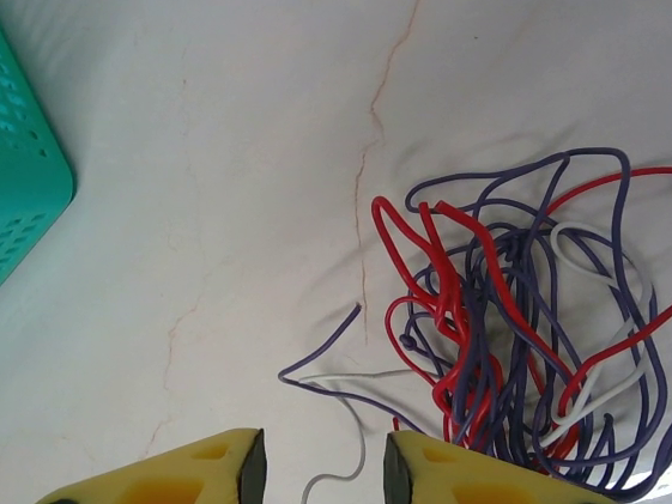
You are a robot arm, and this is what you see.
How do I get my jaws over to the teal basket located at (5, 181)? Need all three directions. A rough figure will do. Spell it out.

Fourteen centimetres left, two centimetres up, thirteen centimetres forward

